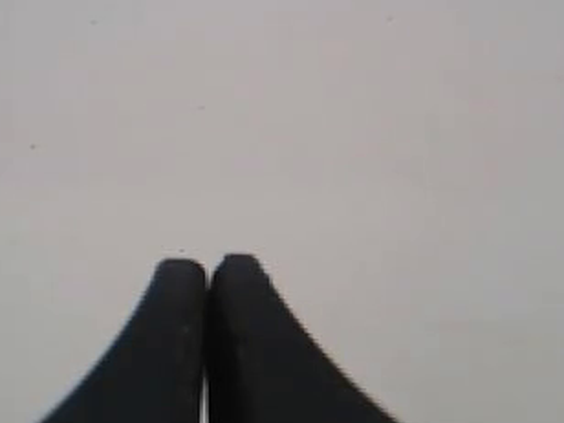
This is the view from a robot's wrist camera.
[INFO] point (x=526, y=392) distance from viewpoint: 0.347 m.
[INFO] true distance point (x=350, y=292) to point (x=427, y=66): 0.196 m.
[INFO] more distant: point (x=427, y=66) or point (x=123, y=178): Point (x=427, y=66).
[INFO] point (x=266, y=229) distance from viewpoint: 0.408 m.
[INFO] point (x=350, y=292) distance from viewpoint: 0.381 m.
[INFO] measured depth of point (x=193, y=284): 0.108 m.
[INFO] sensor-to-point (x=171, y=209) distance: 0.416 m.
